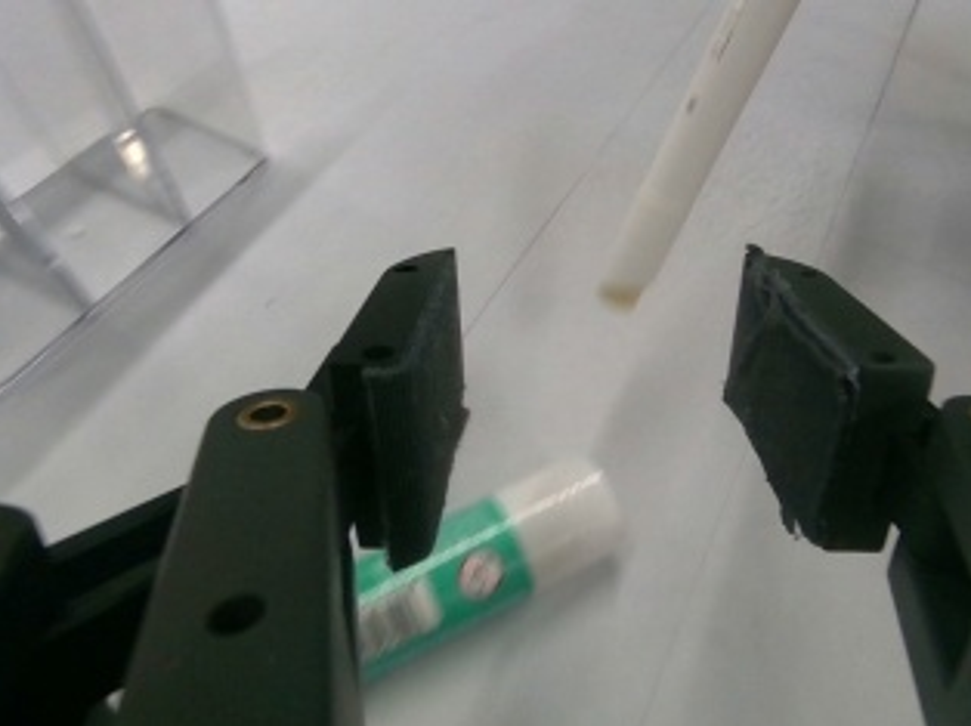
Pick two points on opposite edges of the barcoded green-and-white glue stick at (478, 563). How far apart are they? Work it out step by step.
Actual span: about 2.4 cm
Edge pixels: (454, 514), (502, 610)
Span in the image = sqrt((502 - 454)^2 + (610 - 514)^2) = 107 px
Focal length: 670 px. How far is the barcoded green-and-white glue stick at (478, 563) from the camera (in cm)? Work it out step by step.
Depth = focal length * actual span / span in the image = 670 * 2.4 / 107 = 15.0 cm
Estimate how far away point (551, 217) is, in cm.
24.3
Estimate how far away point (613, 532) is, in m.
0.161
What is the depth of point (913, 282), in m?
0.240
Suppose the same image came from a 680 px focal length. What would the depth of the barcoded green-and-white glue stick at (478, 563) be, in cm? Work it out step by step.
Depth = focal length * actual span / span in the image = 680 * 2.4 / 107 = 15.3 cm
